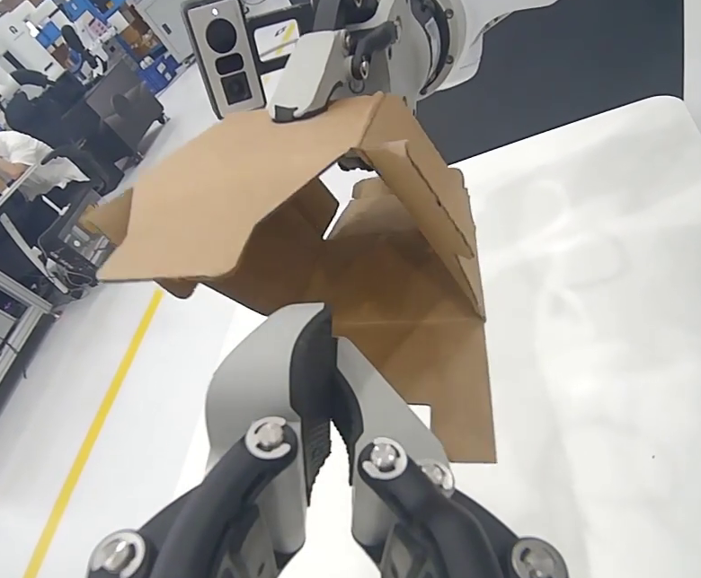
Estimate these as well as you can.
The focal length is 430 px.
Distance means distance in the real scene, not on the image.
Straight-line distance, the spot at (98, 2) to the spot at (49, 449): 6.4 meters.
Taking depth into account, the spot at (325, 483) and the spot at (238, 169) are 0.3 meters apart.
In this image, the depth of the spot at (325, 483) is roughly 0.4 meters.
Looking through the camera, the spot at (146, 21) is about 5.9 meters away.
